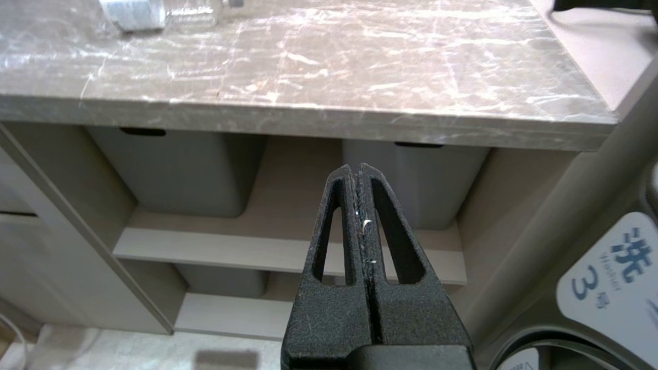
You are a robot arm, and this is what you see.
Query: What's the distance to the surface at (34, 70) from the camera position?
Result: 0.386 m
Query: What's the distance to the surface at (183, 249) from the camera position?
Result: 0.698 m
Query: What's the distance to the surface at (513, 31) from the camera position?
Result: 0.448 m
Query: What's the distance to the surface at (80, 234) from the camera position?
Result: 0.612 m
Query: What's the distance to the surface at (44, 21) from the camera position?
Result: 0.470 m
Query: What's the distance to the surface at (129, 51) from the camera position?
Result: 0.413 m
